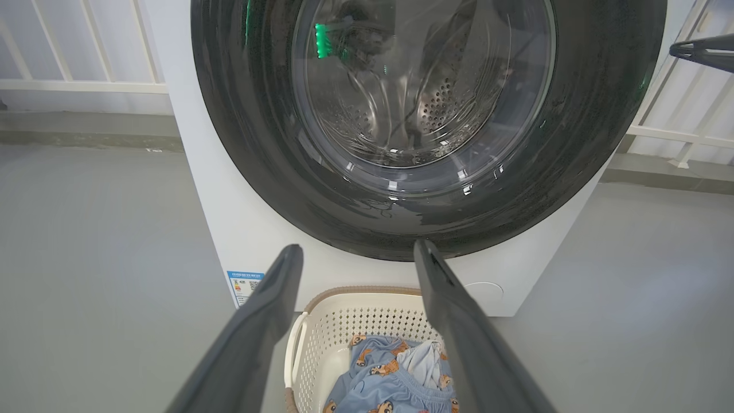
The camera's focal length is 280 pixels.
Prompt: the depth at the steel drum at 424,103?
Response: 370 millimetres

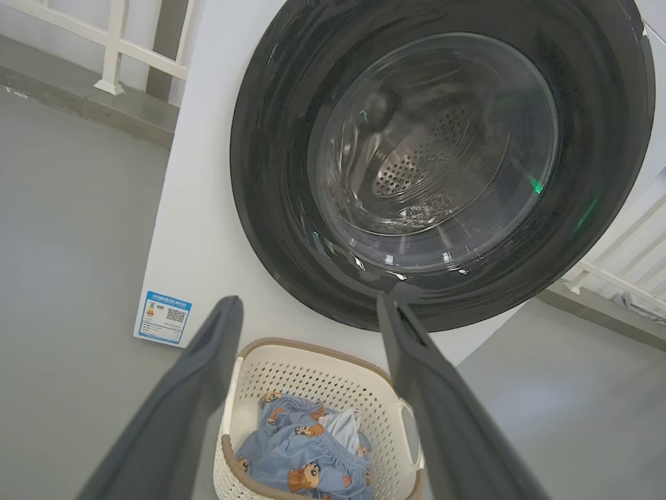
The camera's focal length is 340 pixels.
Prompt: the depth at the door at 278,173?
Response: 366 millimetres

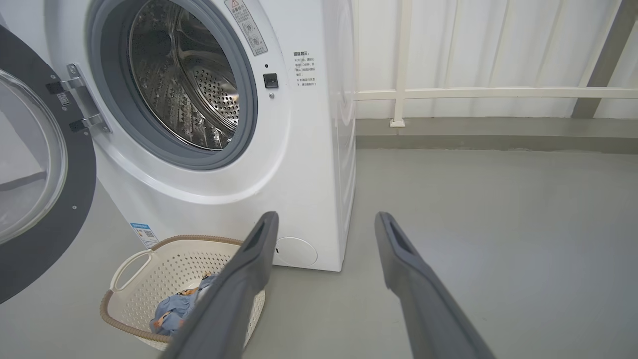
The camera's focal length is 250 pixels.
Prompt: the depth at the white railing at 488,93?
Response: 995 millimetres

